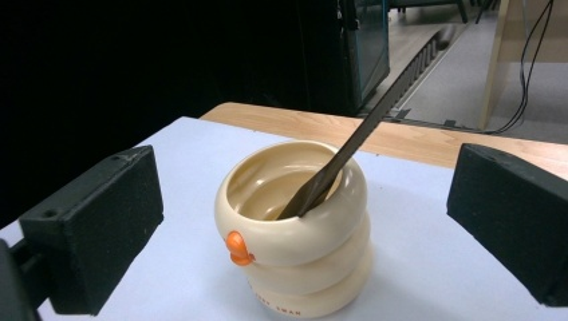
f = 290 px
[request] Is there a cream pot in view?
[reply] Yes
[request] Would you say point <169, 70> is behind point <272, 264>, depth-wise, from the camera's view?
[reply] Yes
